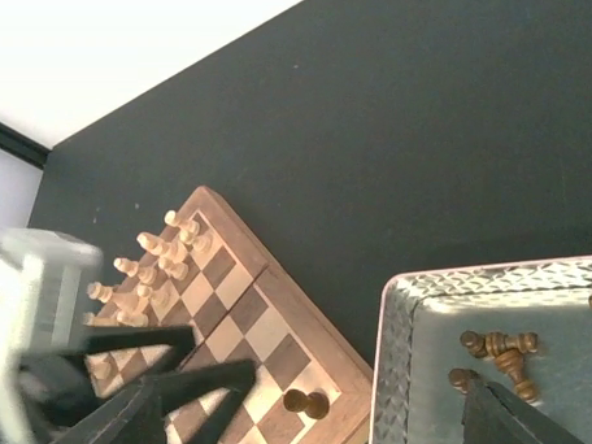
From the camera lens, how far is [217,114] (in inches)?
23.02

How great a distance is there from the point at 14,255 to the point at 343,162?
0.988ft

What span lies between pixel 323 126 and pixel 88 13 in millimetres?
369

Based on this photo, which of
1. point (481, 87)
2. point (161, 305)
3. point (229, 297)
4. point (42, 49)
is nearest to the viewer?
point (481, 87)

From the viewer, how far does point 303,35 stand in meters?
0.549

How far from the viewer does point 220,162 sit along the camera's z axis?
54.1 cm

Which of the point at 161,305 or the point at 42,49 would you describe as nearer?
the point at 161,305

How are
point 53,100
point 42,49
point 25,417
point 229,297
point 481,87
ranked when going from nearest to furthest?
point 25,417 < point 481,87 < point 229,297 < point 42,49 < point 53,100

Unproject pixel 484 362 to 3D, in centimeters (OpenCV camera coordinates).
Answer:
(11.2, 8.3, 29.7)

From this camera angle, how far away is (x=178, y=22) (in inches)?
25.31

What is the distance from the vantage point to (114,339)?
25.3cm

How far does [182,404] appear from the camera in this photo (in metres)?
0.209

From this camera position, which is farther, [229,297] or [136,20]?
[136,20]

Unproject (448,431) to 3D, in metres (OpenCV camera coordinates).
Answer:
(0.089, 0.123, 0.293)

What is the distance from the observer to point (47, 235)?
19.2 centimetres

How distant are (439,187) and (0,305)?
290 millimetres

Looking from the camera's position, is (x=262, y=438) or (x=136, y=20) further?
(x=136, y=20)

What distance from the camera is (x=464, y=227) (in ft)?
1.131

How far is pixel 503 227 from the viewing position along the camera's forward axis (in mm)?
328

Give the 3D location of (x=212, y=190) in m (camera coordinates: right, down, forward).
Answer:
(-0.083, -0.031, 0.505)

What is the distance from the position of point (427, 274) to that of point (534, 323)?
6.8cm

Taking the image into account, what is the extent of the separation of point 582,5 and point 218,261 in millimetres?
339
